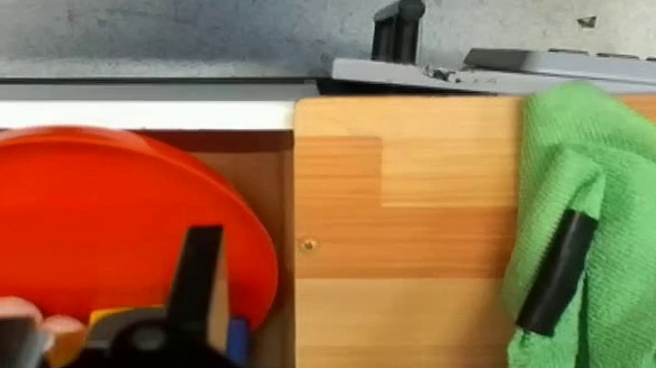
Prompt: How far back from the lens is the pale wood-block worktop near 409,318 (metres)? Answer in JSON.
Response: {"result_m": 0.36}

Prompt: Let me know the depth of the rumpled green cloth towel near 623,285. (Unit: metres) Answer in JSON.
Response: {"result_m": 0.33}

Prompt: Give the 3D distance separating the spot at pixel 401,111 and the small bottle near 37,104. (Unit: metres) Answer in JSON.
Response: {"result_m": null}

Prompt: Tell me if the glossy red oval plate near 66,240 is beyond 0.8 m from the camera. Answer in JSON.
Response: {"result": false}

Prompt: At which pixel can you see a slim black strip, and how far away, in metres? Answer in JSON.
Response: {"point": [559, 273], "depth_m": 0.32}

